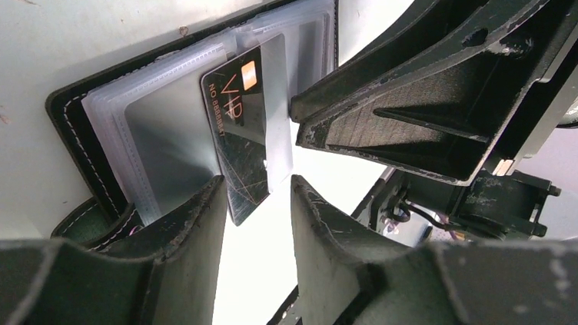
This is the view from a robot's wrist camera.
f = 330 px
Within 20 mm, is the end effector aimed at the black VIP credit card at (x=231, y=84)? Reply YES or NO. NO
